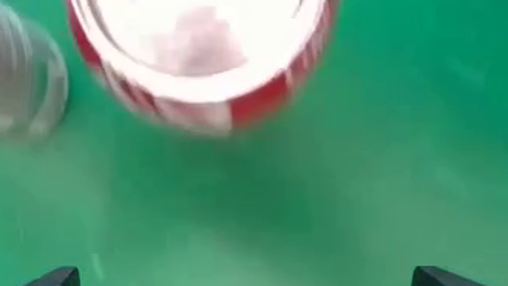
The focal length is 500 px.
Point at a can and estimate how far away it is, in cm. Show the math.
Location: (201, 8)
Opposite edges: (73, 34), (329, 34)
Size in pixels = 329 − 73 = 256 px
Actual size ≈ 5.8 cm
Distance = focal length × actual size ÷ size in pixels = 500 × 5.8 ÷ 256 = 11.3 cm
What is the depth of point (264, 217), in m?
0.227
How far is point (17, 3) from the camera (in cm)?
22.3
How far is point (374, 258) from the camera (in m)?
0.227
